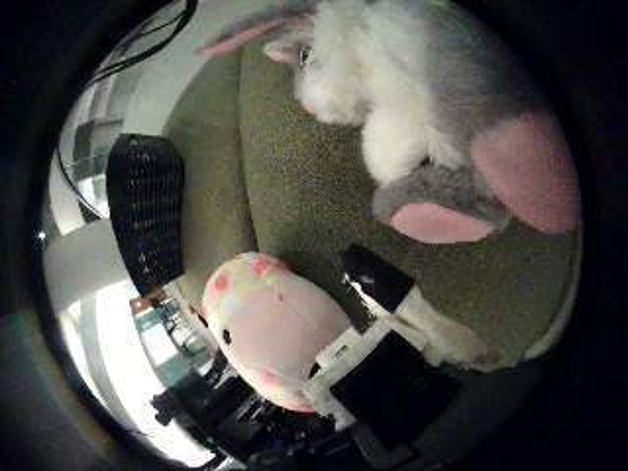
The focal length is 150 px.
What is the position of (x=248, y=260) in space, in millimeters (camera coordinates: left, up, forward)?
(45, -20, 101)

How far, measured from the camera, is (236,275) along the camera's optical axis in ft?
0.294

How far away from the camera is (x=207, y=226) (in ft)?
0.671

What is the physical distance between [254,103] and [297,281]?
0.611 ft

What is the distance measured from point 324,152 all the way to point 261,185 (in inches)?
2.78

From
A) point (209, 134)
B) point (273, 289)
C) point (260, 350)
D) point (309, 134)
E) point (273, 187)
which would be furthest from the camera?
point (209, 134)

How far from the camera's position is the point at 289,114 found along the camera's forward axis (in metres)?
0.111

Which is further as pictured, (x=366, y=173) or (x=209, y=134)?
(x=209, y=134)

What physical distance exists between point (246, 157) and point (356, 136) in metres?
0.115

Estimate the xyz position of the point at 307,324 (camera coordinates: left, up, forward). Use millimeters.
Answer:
(2, -49, 71)

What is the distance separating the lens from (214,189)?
177 mm

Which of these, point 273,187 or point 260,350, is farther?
point 273,187

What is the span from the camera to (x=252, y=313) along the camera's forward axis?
0.074 metres

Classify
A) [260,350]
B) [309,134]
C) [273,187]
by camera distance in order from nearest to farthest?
[260,350], [309,134], [273,187]

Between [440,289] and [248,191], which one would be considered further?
[248,191]

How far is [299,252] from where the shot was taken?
139mm

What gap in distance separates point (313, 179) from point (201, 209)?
7.81 inches

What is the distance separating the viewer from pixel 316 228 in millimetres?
126

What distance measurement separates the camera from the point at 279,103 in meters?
0.112

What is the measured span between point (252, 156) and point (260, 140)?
0.019 m

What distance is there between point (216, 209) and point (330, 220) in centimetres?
16.2

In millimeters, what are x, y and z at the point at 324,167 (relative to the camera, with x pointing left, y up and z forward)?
(-11, 50, 110)

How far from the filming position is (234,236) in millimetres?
178
